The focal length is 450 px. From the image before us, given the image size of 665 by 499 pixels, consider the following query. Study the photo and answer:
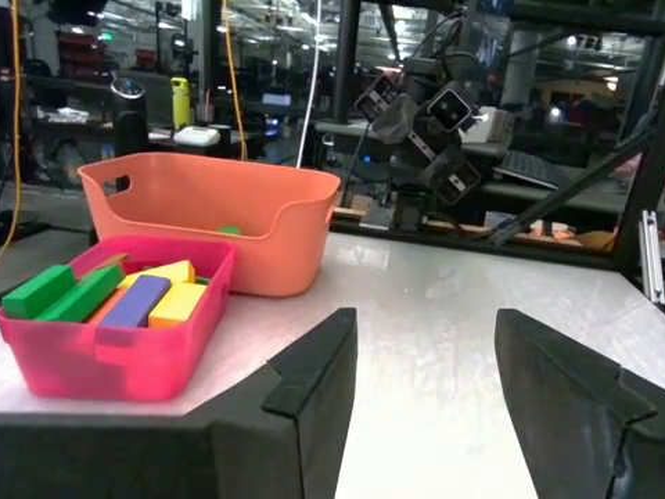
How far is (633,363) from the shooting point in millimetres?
440

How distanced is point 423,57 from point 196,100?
2097mm

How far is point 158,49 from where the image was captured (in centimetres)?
315.1

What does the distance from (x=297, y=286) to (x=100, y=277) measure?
20.3cm

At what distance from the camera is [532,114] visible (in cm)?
297.2

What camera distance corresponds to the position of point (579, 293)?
60.1 cm

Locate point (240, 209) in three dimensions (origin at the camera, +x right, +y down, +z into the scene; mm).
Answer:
(-128, -55, 647)

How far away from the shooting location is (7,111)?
7.073ft

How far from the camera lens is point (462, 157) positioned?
1.815 feet

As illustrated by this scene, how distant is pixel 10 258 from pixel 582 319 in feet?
9.477

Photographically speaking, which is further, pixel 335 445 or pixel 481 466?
pixel 481 466

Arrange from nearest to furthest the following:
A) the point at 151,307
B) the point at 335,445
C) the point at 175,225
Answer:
the point at 335,445, the point at 151,307, the point at 175,225

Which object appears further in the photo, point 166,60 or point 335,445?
point 166,60

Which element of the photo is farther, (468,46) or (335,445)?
(468,46)

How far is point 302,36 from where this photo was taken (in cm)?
319.3

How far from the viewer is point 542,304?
1.829ft

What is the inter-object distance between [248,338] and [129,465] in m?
0.411

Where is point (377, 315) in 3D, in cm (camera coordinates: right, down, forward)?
(5.2, 7.4, 50.2)

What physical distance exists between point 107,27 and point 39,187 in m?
1.425

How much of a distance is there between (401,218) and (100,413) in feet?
1.767

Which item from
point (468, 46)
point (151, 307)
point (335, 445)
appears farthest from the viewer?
point (468, 46)

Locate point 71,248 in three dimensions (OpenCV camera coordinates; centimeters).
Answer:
(-151.8, -0.3, 276.0)

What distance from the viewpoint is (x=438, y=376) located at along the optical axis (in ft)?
1.316
